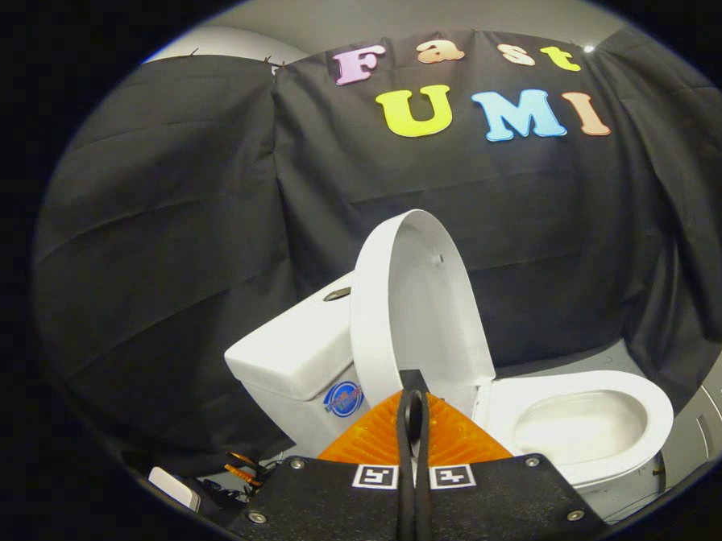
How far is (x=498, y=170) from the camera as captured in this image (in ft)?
2.77

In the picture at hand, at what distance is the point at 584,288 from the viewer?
810mm

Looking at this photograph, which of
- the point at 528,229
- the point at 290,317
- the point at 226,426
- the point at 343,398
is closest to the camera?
the point at 343,398

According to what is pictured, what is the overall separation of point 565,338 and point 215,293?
1390 millimetres

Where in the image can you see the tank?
(292, 353)

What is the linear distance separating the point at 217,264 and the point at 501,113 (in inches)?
49.00

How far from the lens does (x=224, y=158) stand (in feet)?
2.67

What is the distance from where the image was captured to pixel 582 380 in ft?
1.04

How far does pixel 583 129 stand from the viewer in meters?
0.67

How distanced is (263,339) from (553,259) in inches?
41.21

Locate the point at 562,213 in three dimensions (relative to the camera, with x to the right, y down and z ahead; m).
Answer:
(0.770, -0.279, 0.793)

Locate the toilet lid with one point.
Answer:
(417, 308)

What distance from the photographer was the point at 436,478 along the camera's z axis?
54mm

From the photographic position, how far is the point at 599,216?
2.413 feet

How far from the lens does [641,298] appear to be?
677mm

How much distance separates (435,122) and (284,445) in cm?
159.8

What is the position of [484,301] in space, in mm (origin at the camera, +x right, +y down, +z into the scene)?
(485, 139, 954)

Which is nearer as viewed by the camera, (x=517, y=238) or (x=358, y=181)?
(x=517, y=238)

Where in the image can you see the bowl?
[582,425]

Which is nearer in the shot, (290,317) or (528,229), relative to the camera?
(290,317)
